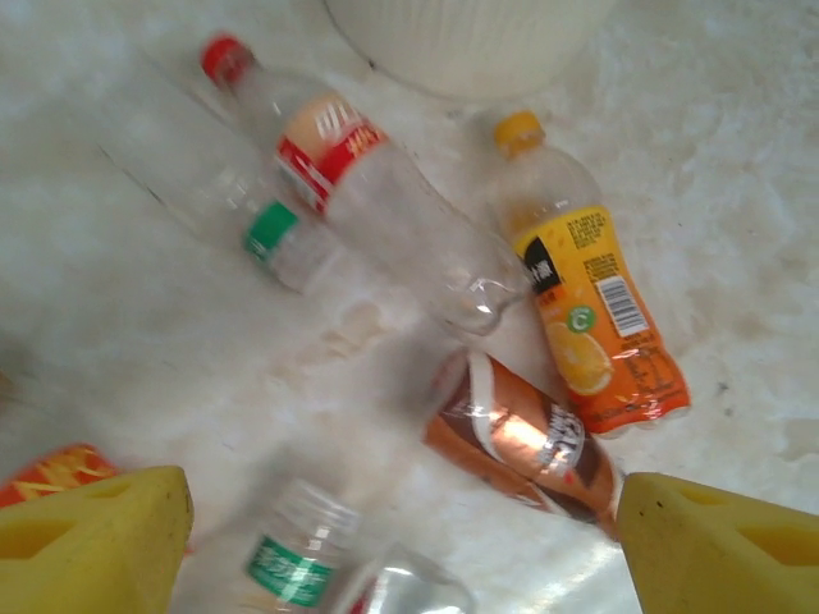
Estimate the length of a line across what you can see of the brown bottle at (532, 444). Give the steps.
Real size: about 5.4 cm
Edge pixels: (501, 491), (559, 404)
Size in pixels = sqrt((559 - 501)^2 + (491 - 404)^2) = 105 px
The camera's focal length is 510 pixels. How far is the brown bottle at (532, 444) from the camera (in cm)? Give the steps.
Distance from the camera = focal length * real size / size in pixels = 510 * 5.4 / 105 = 26.2 cm
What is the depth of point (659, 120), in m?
0.393
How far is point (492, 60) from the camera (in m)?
0.329
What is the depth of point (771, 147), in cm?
40.2
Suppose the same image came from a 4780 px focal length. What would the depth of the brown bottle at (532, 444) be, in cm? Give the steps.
Distance from the camera = focal length * real size / size in pixels = 4780 * 5.4 / 105 = 245.8 cm
